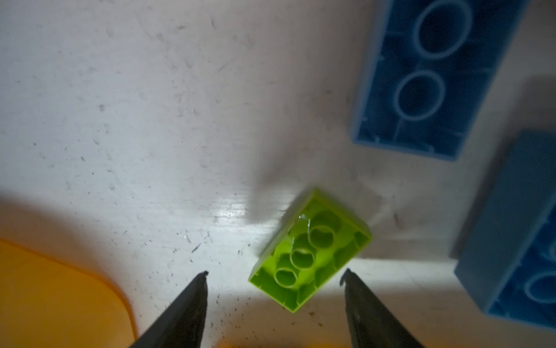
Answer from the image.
Operator: Which side of the green lego at column 319, row 239 would I tap, left or right as seen in the image, to move it closer to the blue lego at column 439, row 44?
Robot: Left.
Operator: As the wrist camera sees it, which direction, left or right, takes the gripper away from contact with the blue lego at column 439, row 44?
Robot: Left.
Operator: Suppose a radar at the camera lens pinged once. Would the echo off the green lego at column 319, row 239 arrive before the echo off the blue lego at column 439, row 44?
Robot: No.
Operator: Which would a tape measure from the camera show a smaller reading for, the blue lego at column 439, row 44 or the green lego at column 319, row 239?
Robot: The blue lego.
